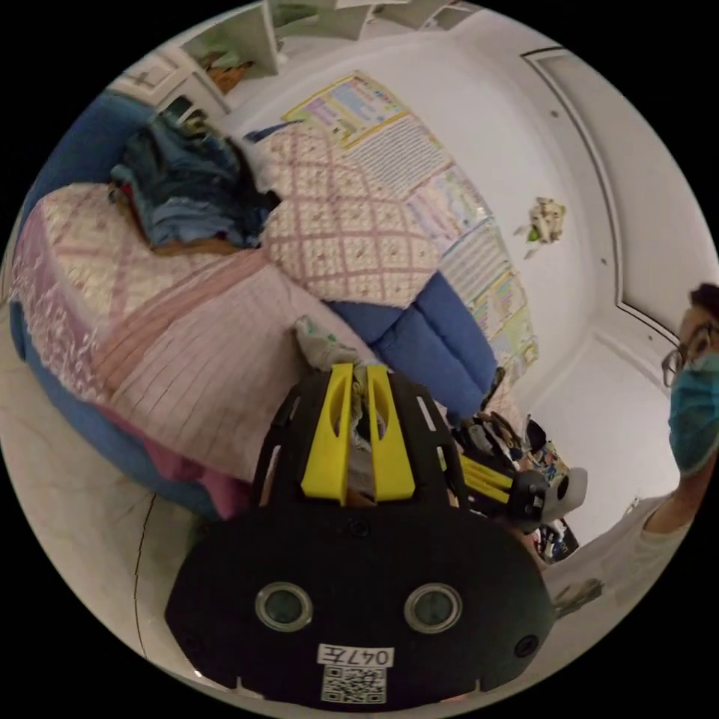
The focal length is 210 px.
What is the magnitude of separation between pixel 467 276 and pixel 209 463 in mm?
4581

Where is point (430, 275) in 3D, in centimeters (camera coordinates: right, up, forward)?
(87.9, 123.3, 259.6)

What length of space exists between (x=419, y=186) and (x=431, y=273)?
5.935ft

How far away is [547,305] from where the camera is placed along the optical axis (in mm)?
4234

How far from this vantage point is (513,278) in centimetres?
380.0

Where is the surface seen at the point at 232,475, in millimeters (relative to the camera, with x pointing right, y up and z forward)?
(-390, -318, 498)

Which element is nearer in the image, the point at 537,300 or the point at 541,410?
the point at 537,300

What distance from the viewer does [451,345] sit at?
3111 mm

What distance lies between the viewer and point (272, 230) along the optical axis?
1641 millimetres

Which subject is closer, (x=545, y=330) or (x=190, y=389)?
(x=190, y=389)

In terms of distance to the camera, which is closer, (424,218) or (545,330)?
(424,218)

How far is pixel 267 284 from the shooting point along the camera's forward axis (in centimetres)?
148.6

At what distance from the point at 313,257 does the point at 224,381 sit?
1.66 metres

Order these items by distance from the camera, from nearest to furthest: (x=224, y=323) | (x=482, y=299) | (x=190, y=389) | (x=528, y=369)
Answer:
(x=190, y=389), (x=224, y=323), (x=482, y=299), (x=528, y=369)

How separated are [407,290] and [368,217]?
3.190ft

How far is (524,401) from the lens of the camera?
5.89m

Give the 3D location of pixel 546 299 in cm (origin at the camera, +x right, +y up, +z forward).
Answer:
(480.6, 179.1, 414.6)

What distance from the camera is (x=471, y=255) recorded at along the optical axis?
3465 mm

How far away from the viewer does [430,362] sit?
291.3 centimetres

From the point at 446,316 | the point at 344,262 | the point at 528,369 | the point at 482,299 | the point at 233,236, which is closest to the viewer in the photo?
the point at 233,236

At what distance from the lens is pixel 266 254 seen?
1.74 meters

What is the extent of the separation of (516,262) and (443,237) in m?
1.97

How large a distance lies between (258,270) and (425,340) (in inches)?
86.30
